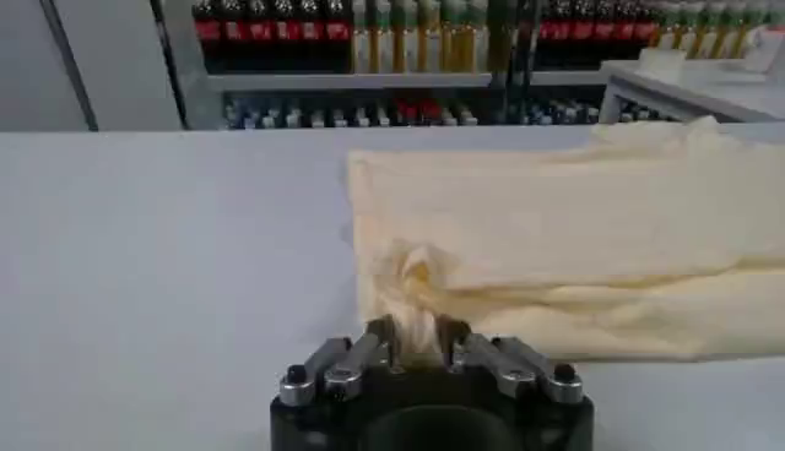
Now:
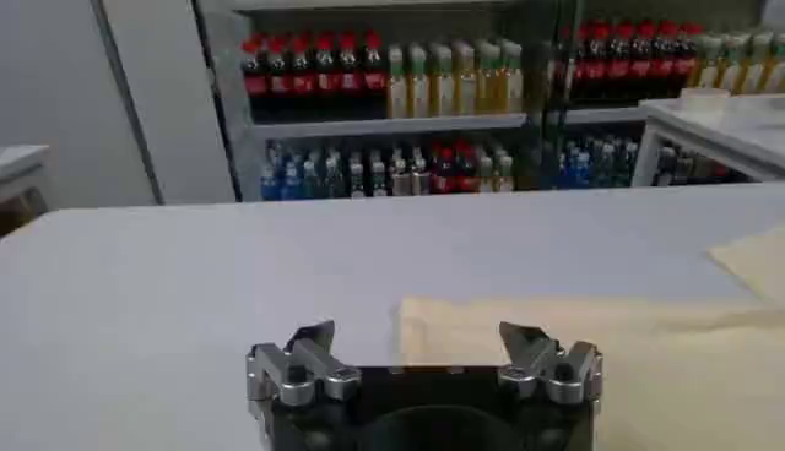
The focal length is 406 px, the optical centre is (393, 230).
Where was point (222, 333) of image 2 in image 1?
[157, 241]
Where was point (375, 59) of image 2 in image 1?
[338, 8]
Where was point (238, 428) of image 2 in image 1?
[168, 322]
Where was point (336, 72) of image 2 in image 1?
[296, 20]
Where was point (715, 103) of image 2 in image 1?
[673, 62]
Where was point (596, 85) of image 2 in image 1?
[561, 46]
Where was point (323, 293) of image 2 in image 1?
[272, 206]
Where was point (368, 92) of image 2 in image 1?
[330, 43]
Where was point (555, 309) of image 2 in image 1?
[515, 219]
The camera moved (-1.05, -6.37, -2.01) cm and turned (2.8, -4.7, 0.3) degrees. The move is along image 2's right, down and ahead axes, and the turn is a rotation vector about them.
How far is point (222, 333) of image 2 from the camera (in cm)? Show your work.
Match in image 1: (157, 241)
Lens distortion: small
Corrected for the turn = (157, 241) rotated by (-2.8, 4.7, -0.3) degrees = (199, 261)
Disparity in y = 261 - 333 = -72 px
Pixels from centre = 261 - 230 = 31 px
Depth = (focal length × move down - pixels from centre × move ahead) / disparity = (406 × (-6.37) - 31 × (-2.01)) / (-72) = (-2586.22 - (-62.31)) / (-72) = -2523.91 / (-72) = 35.1 cm
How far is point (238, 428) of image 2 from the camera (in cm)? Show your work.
Match in image 1: (168, 322)
Lens distortion: small
Corrected for the turn = (168, 322) rotated by (-2.8, 4.7, -0.3) degrees = (208, 340)
Disparity in y = 340 - 428 = -88 px
Pixels from centre = 340 - 230 = 110 px
Depth = (focal length × move down - pixels from centre × move ahead) / disparity = (406 × (-6.37) - 110 × (-2.01)) / (-88) = (-2586.22 - (-221.1)) / (-88) = -2365.12 / (-88) = 26.9 cm
